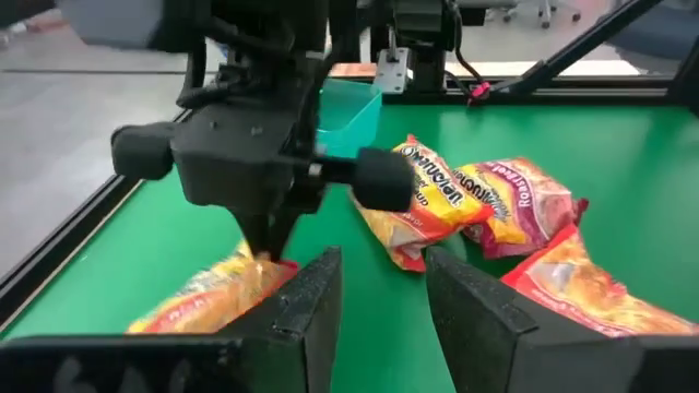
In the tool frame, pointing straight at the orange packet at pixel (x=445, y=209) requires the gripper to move down.
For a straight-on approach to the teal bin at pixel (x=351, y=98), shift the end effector 0.01 meters left and 0.02 meters up.
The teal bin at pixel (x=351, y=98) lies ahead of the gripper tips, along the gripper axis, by 0.42 meters.
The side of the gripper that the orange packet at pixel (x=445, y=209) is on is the right.
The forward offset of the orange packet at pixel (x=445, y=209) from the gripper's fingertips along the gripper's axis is 0.17 meters.
